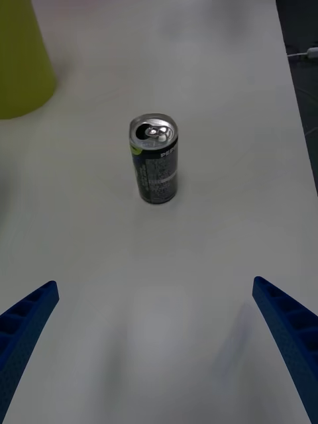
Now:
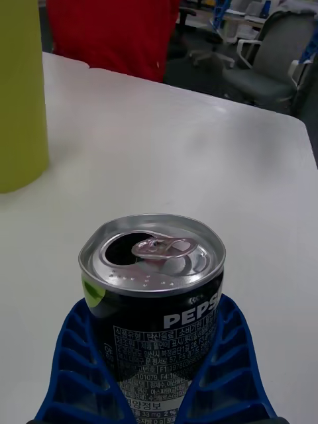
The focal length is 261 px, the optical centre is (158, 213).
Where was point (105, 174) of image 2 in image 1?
[101, 76]
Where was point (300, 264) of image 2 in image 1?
[261, 100]
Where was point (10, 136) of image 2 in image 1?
[26, 57]
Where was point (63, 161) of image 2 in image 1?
[67, 75]
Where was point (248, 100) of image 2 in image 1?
out of view
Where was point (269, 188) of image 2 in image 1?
[236, 51]
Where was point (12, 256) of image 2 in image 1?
[61, 142]
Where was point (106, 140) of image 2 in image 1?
[93, 49]
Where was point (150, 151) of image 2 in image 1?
[131, 48]
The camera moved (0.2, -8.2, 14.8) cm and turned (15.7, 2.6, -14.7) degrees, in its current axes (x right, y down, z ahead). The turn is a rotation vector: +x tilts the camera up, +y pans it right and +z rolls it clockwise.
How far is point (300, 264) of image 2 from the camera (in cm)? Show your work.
Same point in image 1: (261, 100)
Lens distortion: small
With the camera's turn undone = (261, 100) rotated by (-15.7, -2.6, 14.7) degrees = (256, 203)
Parallax in y = 203 - 264 = -61 px
Pixels from centre = 203 - 213 = -10 px
Depth = (focal length * move down - pixels from centre * move ahead) / parallax = (261 * (-8.2) - (-10) * 14.8) / (-61) = (-2140.2 - (-148)) / (-61) = -1992.2 / (-61) = 32.7 cm
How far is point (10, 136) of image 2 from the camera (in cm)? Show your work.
Same point in image 1: (26, 57)
Lens distortion: small
With the camera's turn undone = (26, 57) rotated by (-15.7, -2.6, 14.7) degrees = (60, 114)
Parallax in x = 60 - 10 = 50 px
Pixels from centre = 60 - 158 = -98 px
Depth = (focal length * move right - pixels from centre * move ahead) / parallax = (261 * 0.2 - (-98) * 14.8) / 50 = (52.2 - (-1450.4)) / 50 = 1502.6 / 50 = 30.1 cm
